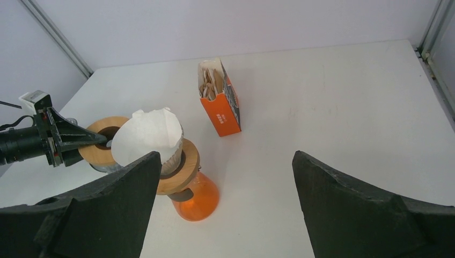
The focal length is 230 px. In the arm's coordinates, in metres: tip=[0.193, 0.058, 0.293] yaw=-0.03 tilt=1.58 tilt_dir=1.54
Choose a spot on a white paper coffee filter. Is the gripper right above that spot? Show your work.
White paper coffee filter: at (151, 133)
Spot straight below the gripper: (270, 252)
Gap right in the picture ≈ -0.137 m
Gap up in the picture ≈ 0.124 m
Picture right, in the arm's axes = (cos(yaw), sin(yaw)) = (cos(-0.03), sin(-0.03)) = (1.000, -0.030)
Picture up, in the arm's axes = (-sin(yaw), cos(yaw)) = (0.030, 1.000)
Move = gap right × picture right + gap up × picture up = -0.137 × (1.000, -0.030) + 0.124 × (0.030, 1.000) = (-0.133, 0.128) m
Target = tip + move = (0.193, 0.058) + (-0.133, 0.128) = (0.060, 0.186) m
Distance to move = √((-0.133)² + 0.128²) = 0.185 m
Lined up (within 0.02 m)? 0.185 ≥ 0.02, so no
